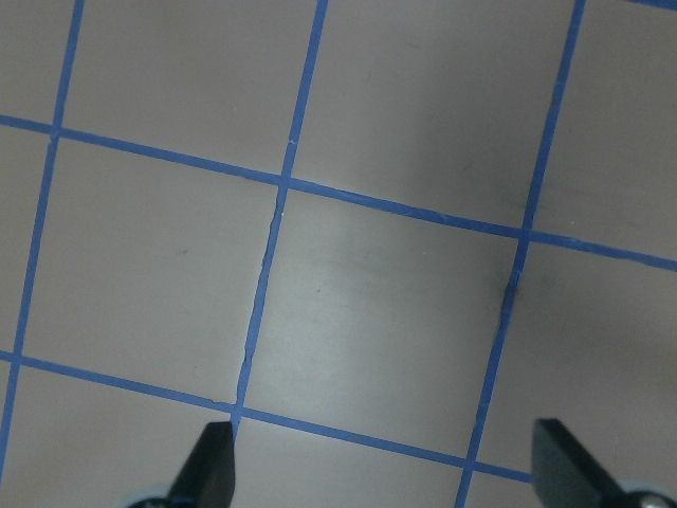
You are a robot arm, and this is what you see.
the spot at pixel (353, 259) range from camera	48.7 cm
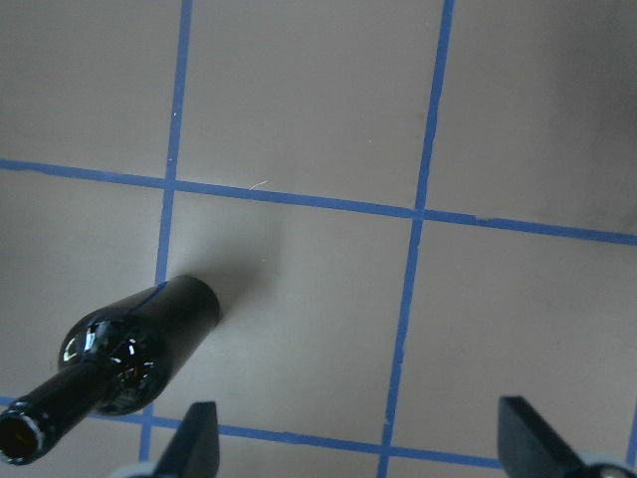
the spot at pixel (395, 311) range from camera	44.9 cm
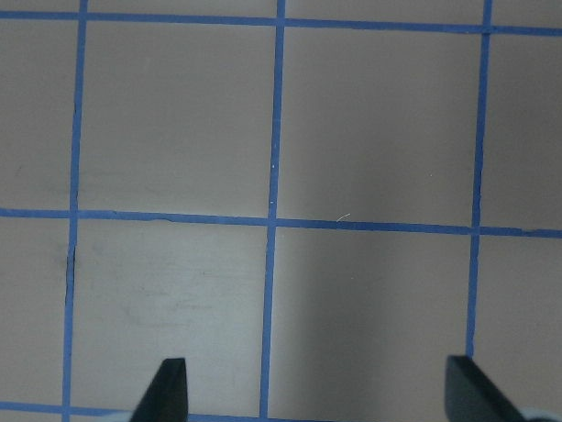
the spot at pixel (133, 70) range from camera	51.3 cm
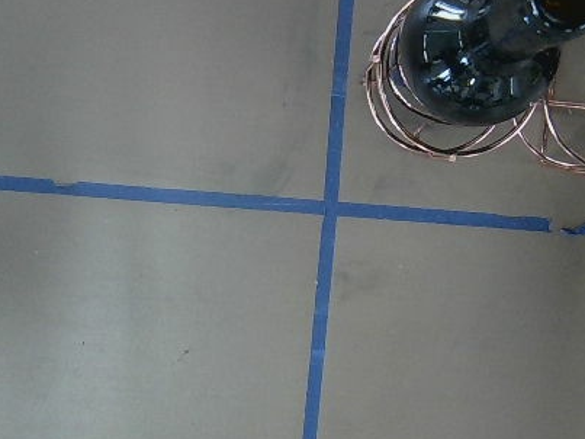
the spot at pixel (346, 240) range from camera	46.5 cm
